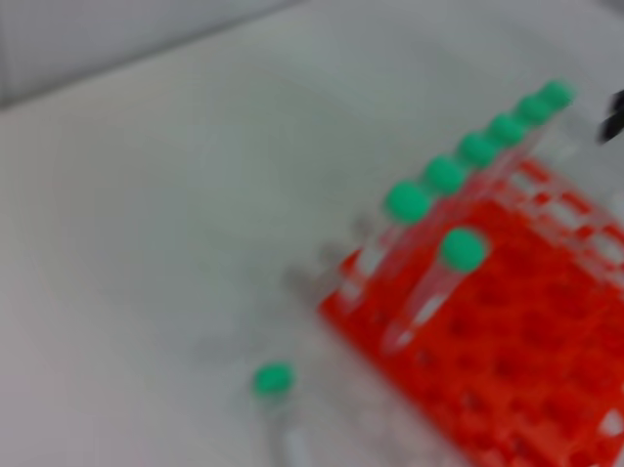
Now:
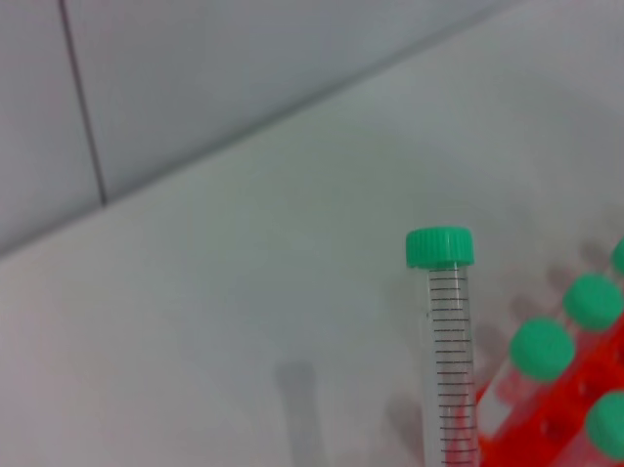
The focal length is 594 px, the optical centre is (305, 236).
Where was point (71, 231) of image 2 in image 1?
out of view
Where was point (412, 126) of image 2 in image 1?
[311, 42]
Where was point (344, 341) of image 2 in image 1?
[253, 217]
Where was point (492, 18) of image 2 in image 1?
out of view
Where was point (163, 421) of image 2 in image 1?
[95, 274]
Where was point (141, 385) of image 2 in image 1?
[72, 244]
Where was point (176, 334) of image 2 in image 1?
[102, 204]
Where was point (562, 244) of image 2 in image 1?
[431, 151]
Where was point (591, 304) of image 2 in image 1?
[453, 167]
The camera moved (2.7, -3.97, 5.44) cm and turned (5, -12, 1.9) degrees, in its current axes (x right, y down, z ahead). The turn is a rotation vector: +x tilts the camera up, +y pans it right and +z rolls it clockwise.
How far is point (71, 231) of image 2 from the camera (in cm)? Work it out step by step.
In image 1: out of view, so can't triangulate
Estimated depth: about 38.7 cm
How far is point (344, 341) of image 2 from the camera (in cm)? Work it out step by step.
In image 1: (253, 217)
Lens distortion: small
Corrected for the turn = (253, 217) rotated by (-5, 12, -1.9) degrees = (378, 269)
Shift in y = 269 - 341 = -72 px
Pixels from centre = 269 - 236 = 33 px
Depth = (focal length * move down - pixels from centre * move ahead) / shift = (594 * (-3.97) - 33 * 5.44) / (-72) = (-2358.18 - 179.52) / (-72) = -2537.7 / (-72) = 35.2 cm
